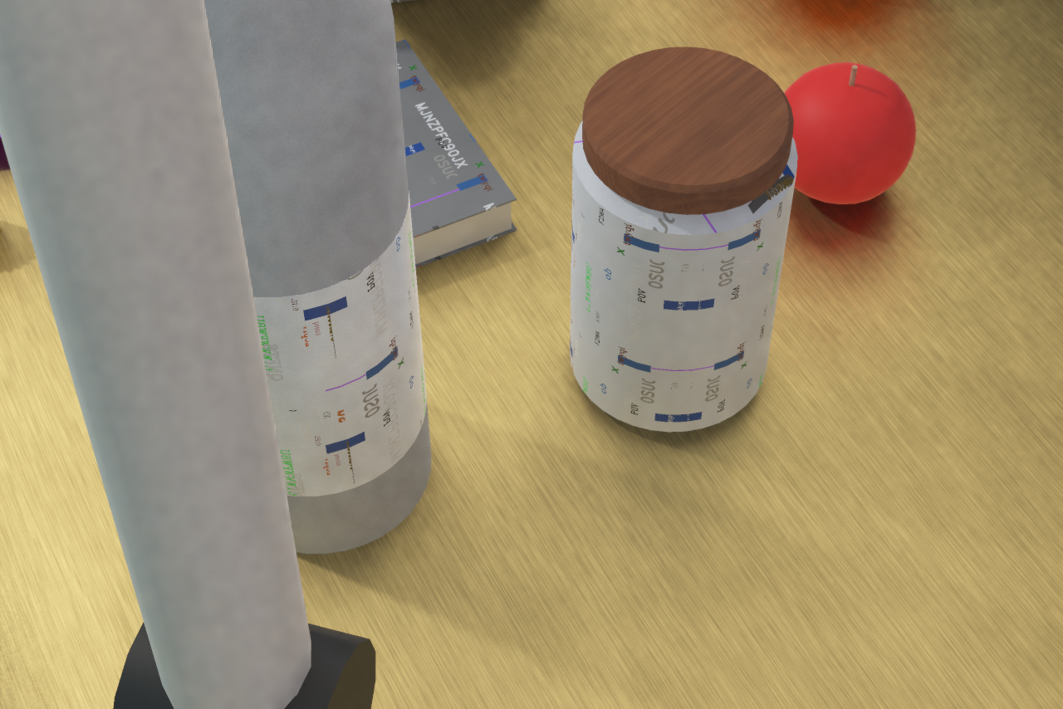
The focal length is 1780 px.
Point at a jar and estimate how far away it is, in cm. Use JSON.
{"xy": [678, 236], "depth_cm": 64.2}
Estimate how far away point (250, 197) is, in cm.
54.7
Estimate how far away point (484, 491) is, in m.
0.722
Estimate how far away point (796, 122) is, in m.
0.788
